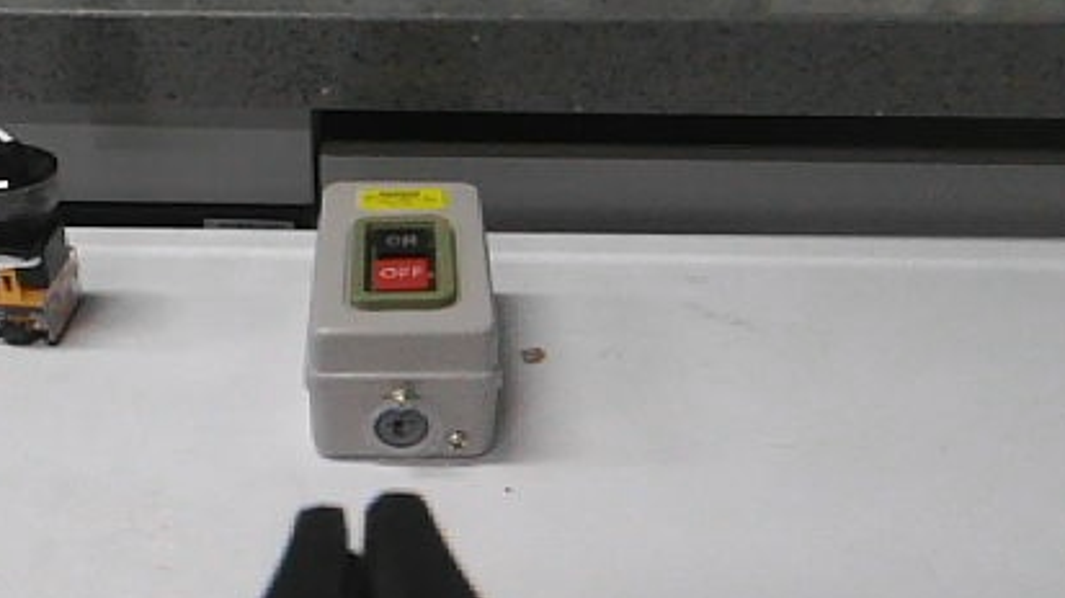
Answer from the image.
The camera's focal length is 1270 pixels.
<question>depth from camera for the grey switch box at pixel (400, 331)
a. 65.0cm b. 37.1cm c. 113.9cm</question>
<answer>b</answer>
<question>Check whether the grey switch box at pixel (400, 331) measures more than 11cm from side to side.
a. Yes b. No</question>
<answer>b</answer>
